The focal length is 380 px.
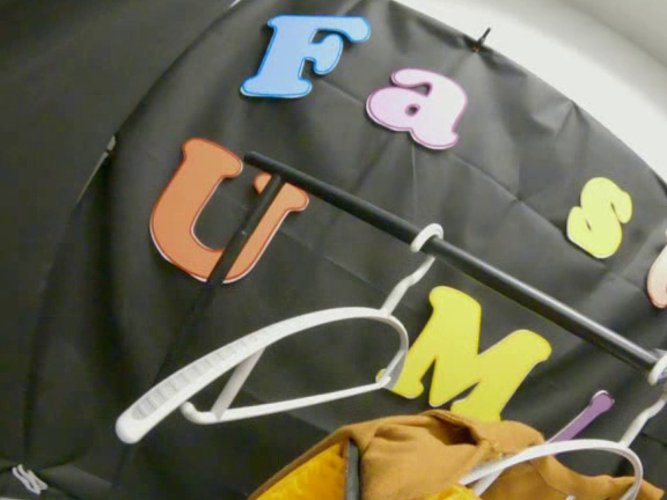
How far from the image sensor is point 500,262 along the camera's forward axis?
71.8cm

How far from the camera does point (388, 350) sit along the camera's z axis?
686mm

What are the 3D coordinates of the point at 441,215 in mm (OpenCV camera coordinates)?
(221, -82, 738)

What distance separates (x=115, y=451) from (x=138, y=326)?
15.90 inches

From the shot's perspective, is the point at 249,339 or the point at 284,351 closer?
the point at 249,339

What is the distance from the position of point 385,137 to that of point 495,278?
58.8cm

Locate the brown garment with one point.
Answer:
[440, 450]

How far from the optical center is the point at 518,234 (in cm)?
72.9

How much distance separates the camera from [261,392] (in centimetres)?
67.8

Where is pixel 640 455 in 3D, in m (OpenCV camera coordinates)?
(0.797, 0.599, 0.564)

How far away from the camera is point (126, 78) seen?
2.068ft

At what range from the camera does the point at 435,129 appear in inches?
29.93

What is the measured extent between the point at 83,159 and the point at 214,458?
78.7 cm

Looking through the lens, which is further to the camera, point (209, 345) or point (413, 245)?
point (209, 345)

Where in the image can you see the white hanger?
[556, 485]

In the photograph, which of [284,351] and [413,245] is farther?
[284,351]

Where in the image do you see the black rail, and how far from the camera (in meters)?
[510,288], 0.251 meters

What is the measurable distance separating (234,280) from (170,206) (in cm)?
22.6

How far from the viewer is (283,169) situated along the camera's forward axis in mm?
373

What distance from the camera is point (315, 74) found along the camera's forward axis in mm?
776
